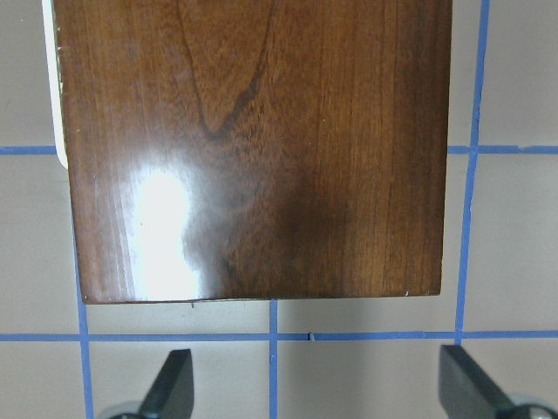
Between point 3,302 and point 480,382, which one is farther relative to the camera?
point 3,302

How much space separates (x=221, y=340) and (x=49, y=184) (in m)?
0.288

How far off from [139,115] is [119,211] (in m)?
0.066

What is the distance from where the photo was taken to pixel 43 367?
53.6cm

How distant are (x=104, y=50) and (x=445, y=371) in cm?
26.6

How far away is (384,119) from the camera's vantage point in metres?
0.276

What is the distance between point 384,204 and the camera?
0.936 ft

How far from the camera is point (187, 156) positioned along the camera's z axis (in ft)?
0.906

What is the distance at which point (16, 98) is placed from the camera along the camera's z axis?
18.45 inches

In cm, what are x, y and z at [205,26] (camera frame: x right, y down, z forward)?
(-5.2, -11.8, 26.4)

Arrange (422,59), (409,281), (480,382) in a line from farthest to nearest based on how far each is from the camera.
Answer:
(409,281), (422,59), (480,382)

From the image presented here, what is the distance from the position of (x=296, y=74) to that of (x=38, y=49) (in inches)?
13.94

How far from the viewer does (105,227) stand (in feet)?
0.921

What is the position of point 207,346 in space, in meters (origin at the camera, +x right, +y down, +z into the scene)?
(-0.103, 0.182, 0.535)

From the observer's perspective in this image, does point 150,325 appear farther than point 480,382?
Yes

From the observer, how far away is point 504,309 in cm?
54.6

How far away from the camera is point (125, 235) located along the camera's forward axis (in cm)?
28.2

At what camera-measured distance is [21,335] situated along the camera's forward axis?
20.67 inches

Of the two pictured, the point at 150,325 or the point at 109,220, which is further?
the point at 150,325

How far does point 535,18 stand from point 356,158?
0.348 metres

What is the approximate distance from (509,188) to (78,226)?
1.572 feet

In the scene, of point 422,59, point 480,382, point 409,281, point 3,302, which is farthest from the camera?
point 3,302

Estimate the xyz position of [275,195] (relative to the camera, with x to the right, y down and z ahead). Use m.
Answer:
(-0.008, -0.009, 0.281)
